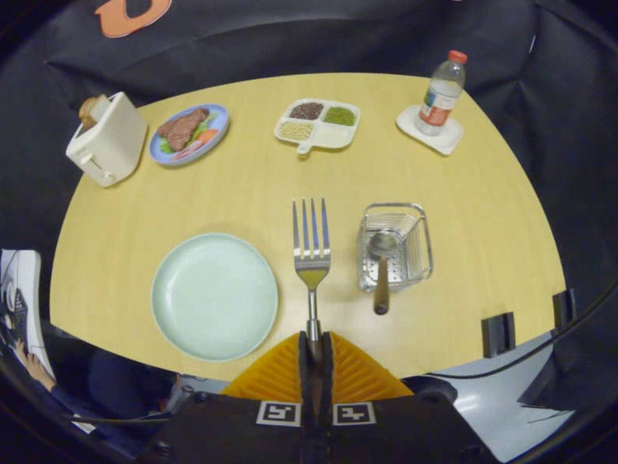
What distance is there between the white divided dish at pixel x=318, y=125 and the pale green plate at pixel x=214, y=295?
Options: 4.5 inches | 10.5 inches | 6.9 inches | 16.0 inches
16.0 inches
What distance is there between pixel x=506, y=286 and pixel x=380, y=67?
Options: 137.3 inches | 16.6 inches | 33.6 inches | 67.9 inches
33.6 inches
What distance is there between pixel x=360, y=213 and pixel x=461, y=246?
Options: 24.3 inches | 3.7 inches | 6.9 inches | 13.0 inches
6.9 inches
What distance is there between pixel x=411, y=97 and pixel x=463, y=264?
Options: 33.6 inches | 18.8 inches
18.8 inches
the camera and the pale green plate at pixel x=214, y=295 less than 22 inches apart?
Options: No | Yes
Yes
When you look at this picture and think about how far things are from the camera, which would you say is nearer, pixel x=513, y=323 or pixel x=411, y=97?
Options: pixel x=411, y=97 | pixel x=513, y=323
pixel x=513, y=323
What's the depth of pixel x=463, y=264 in this frame?
Options: 6.3 inches | 13.0 inches
13.0 inches
Has the white divided dish at pixel x=318, y=125 got more than 30 inches of space between it and the camera?
Options: No | Yes
No
